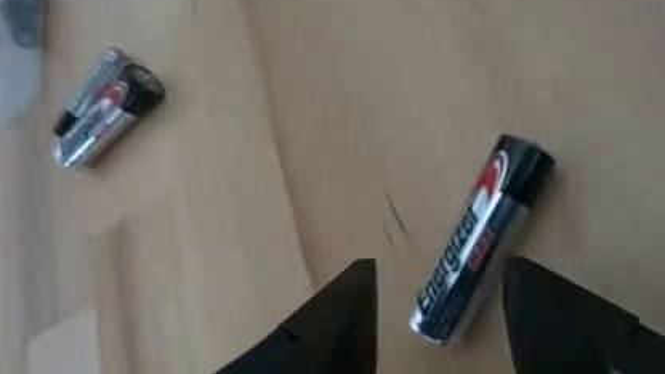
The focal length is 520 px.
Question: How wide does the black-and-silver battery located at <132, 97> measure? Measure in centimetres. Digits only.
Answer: 1.6

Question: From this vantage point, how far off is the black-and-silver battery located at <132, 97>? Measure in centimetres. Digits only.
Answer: 19.1

